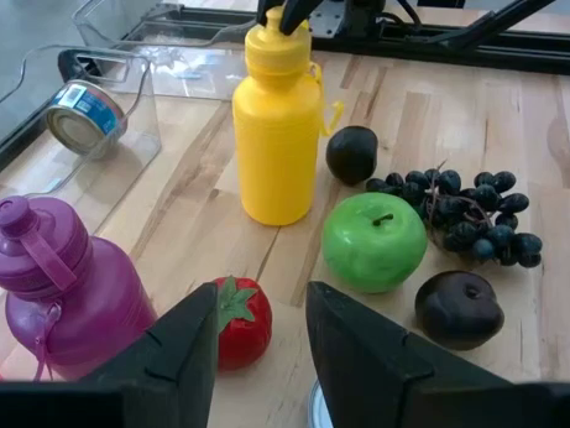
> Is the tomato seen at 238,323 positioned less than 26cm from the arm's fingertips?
Yes.
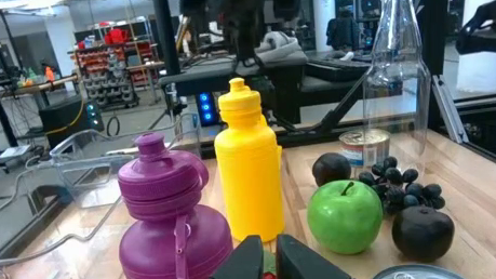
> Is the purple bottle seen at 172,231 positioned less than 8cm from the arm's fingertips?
No.
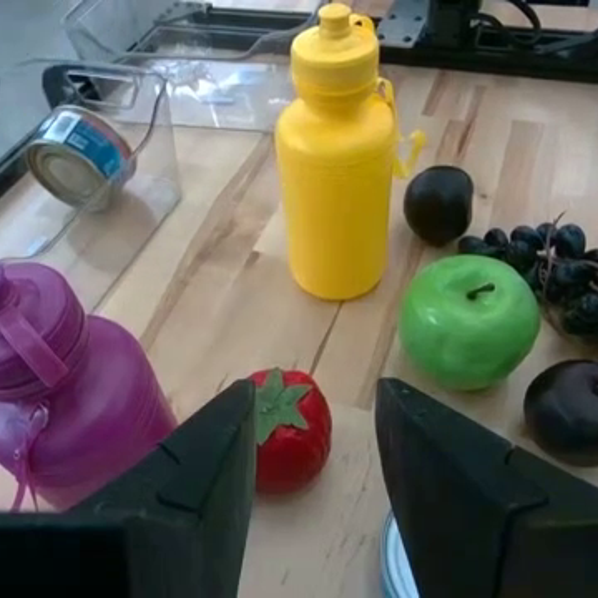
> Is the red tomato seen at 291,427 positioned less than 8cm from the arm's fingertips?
No.
